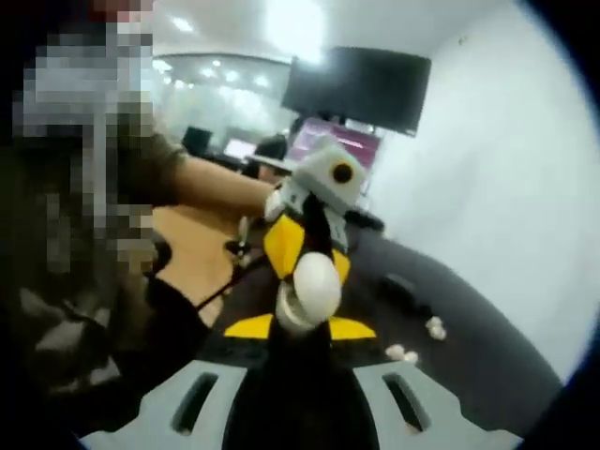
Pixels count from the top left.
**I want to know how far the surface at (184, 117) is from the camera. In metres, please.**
The surface at (184, 117) sits about 2.331 metres away.

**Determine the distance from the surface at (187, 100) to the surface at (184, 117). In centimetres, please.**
Straight line: 29.2 centimetres.

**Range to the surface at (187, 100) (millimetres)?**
The surface at (187, 100) sits about 2261 millimetres away.

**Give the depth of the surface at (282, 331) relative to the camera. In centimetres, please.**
The camera is 10.9 centimetres from the surface at (282, 331).

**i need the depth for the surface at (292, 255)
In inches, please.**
It's 5.0 inches away.

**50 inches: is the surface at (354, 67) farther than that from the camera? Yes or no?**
No.

